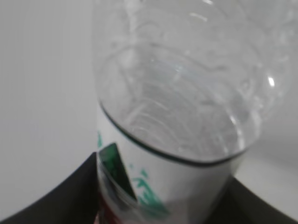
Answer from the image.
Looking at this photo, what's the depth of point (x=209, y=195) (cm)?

Around 10.2 cm.

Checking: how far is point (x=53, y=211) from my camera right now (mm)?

Around 70 mm.

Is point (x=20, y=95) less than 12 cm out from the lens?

No.

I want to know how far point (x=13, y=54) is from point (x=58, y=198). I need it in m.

Around 0.268 m.

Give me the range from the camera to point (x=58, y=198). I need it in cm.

Around 7.7 cm.

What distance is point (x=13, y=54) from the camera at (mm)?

Around 286 mm.

